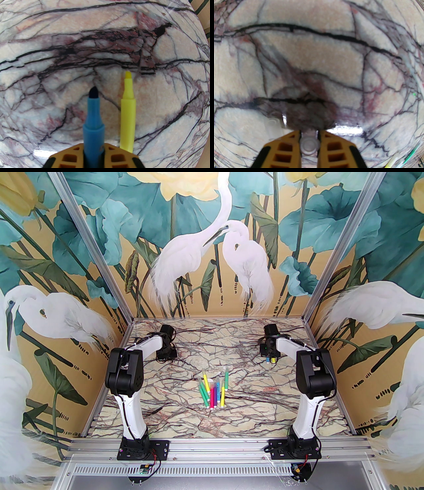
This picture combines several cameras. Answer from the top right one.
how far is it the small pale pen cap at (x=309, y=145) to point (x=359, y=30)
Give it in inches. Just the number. 3.7
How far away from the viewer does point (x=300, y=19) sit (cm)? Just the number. 7.5
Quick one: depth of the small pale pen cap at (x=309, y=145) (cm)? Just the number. 6.4
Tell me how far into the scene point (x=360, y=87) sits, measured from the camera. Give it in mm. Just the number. 87
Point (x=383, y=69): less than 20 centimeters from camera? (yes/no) yes
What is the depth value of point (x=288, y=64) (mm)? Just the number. 84
